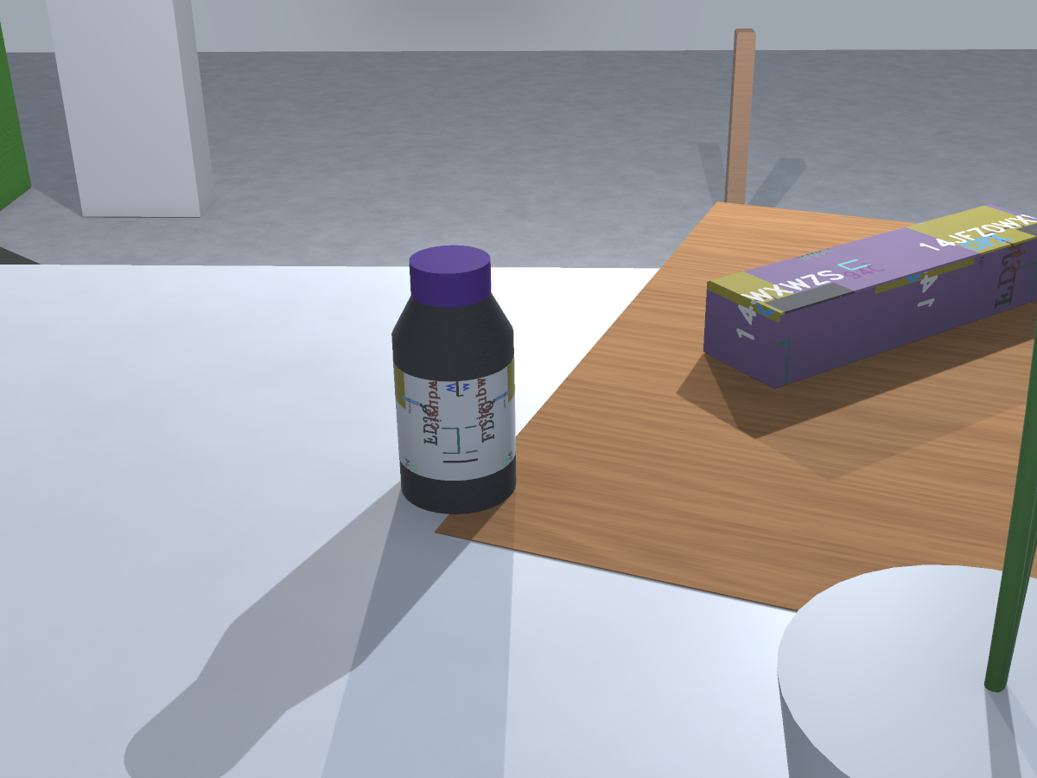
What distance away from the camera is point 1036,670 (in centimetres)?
27.5

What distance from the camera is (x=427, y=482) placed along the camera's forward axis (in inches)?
19.15

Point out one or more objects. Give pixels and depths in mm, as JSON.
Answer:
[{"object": "bottle", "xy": [454, 385], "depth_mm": 465}]

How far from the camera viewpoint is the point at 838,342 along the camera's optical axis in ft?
1.952

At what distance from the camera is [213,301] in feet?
2.264

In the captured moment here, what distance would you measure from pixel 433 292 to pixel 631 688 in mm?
157

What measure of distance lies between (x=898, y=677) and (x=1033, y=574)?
0.661ft

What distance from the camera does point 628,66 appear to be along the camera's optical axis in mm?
4624

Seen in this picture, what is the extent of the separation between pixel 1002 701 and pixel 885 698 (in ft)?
0.079

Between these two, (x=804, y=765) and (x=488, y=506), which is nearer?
(x=804, y=765)

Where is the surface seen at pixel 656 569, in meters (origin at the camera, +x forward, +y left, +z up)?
(0.455, -0.049, -0.064)

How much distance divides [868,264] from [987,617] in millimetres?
352

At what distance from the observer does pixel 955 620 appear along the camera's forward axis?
0.956ft

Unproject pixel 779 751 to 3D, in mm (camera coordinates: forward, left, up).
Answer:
(371, -76, -106)

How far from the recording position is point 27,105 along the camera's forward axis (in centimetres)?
422.5

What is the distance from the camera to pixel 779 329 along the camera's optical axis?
1.867 feet

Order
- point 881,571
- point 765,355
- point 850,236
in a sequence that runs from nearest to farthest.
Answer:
1. point 881,571
2. point 765,355
3. point 850,236

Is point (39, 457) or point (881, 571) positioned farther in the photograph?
point (39, 457)
